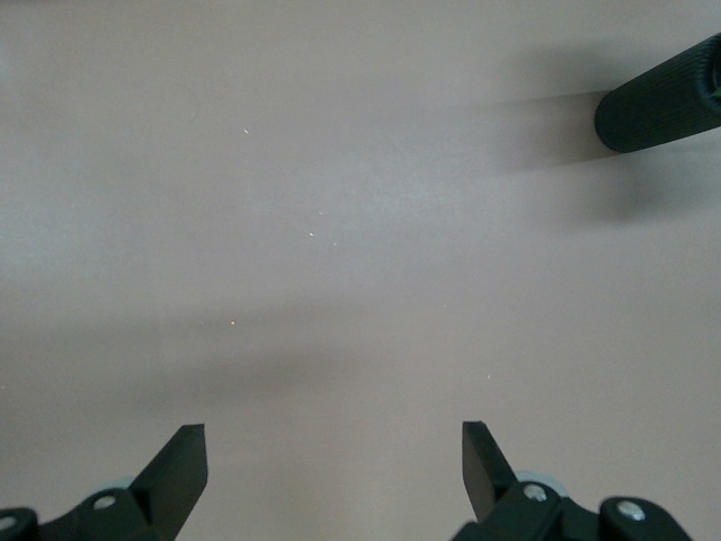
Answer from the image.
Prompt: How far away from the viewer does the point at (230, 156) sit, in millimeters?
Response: 615 mm from the camera.

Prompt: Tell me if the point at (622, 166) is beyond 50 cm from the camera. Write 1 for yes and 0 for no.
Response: 1

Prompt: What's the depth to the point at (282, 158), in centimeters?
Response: It's 61.9 cm away.

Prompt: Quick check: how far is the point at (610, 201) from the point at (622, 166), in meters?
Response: Just about 0.054 m.

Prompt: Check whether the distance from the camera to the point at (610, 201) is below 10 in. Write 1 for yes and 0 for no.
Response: 0

